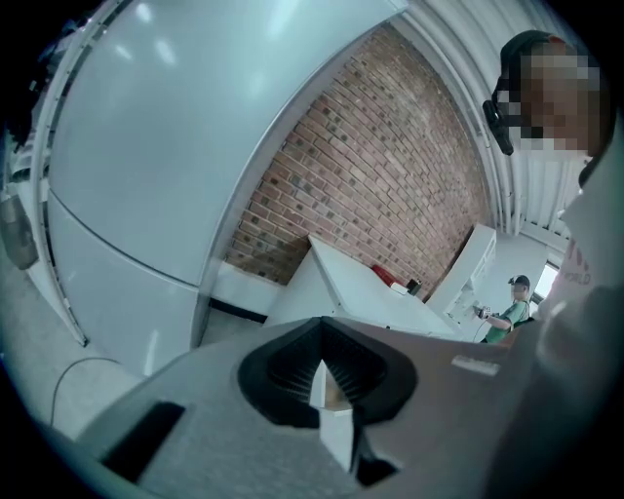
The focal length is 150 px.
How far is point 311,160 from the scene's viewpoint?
72.7 centimetres

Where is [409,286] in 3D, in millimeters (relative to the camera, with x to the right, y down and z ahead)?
(826, 357, 1169)

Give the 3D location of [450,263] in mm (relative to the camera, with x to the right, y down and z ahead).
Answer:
(1707, 223, 1499)

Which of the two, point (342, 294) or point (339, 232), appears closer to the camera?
point (342, 294)

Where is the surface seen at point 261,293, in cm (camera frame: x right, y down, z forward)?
(-37.8, 32.1, 92.9)

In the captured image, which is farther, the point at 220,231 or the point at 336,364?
the point at 220,231

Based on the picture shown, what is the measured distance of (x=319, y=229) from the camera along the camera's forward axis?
0.892 m

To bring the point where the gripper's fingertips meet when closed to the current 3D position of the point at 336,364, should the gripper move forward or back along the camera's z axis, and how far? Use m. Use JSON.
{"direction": "back", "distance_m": 0.023}

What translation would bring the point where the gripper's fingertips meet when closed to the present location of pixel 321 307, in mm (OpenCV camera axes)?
(4, 158, 374)

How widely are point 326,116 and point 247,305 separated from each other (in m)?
1.273

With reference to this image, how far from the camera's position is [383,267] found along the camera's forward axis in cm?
116.5

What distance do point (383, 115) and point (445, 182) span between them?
829mm

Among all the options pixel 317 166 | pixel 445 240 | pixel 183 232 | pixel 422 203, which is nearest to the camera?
pixel 183 232

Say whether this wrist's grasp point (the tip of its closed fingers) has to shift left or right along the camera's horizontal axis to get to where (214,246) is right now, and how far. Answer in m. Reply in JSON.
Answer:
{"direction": "left", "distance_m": 0.175}

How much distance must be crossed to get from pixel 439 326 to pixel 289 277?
112.9cm

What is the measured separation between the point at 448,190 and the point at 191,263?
1755mm

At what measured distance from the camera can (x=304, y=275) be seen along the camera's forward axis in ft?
2.381

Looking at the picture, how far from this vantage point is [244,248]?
2.669ft

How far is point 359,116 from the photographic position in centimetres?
67.6

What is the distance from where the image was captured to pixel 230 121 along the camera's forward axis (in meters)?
0.132

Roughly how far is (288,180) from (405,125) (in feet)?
2.932

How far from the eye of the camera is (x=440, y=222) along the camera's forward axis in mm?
1168

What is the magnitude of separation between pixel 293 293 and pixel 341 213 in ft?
1.797

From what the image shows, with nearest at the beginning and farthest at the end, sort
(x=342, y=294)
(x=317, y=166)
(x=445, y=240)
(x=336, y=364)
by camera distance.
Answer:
(x=336, y=364) < (x=342, y=294) < (x=317, y=166) < (x=445, y=240)

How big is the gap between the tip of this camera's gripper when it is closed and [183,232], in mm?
222

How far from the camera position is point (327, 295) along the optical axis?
0.484m
